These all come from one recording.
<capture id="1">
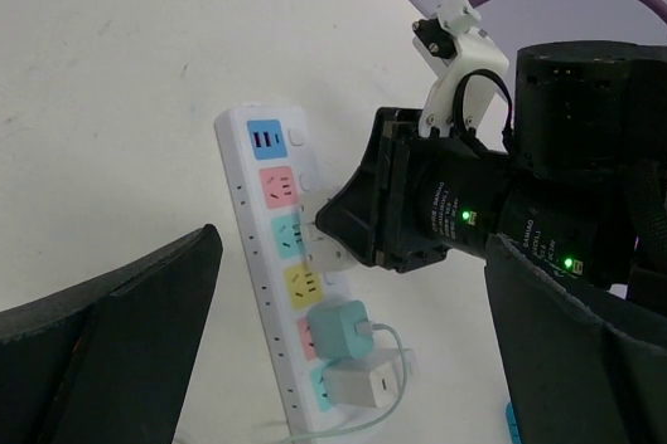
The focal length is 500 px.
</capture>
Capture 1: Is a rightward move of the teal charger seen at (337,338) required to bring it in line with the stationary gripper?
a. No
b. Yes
b. Yes
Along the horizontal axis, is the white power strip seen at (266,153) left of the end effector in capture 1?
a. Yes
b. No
a. Yes
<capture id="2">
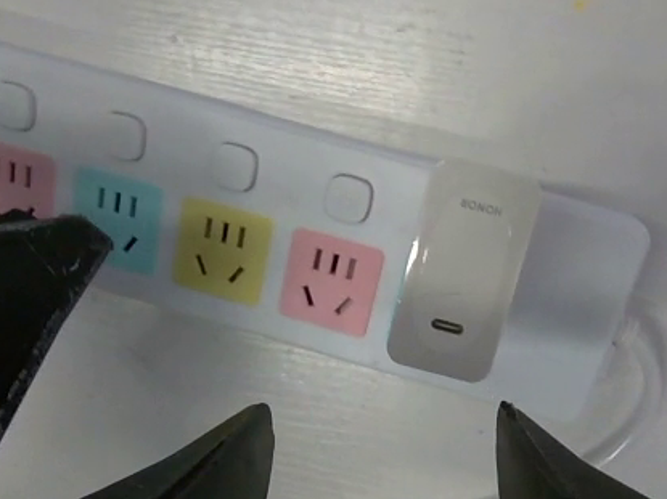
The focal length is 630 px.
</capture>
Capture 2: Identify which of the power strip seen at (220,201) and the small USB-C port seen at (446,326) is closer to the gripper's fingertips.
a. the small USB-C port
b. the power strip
a. the small USB-C port
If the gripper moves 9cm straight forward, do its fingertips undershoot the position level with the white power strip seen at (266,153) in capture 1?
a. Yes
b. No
a. Yes
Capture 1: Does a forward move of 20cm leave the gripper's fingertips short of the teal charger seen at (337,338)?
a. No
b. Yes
a. No
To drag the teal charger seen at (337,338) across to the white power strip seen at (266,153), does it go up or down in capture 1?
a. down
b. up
b. up
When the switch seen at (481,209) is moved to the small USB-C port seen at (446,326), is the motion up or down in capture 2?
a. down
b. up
a. down
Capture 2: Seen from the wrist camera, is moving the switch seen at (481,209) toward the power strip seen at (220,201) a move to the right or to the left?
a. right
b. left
b. left
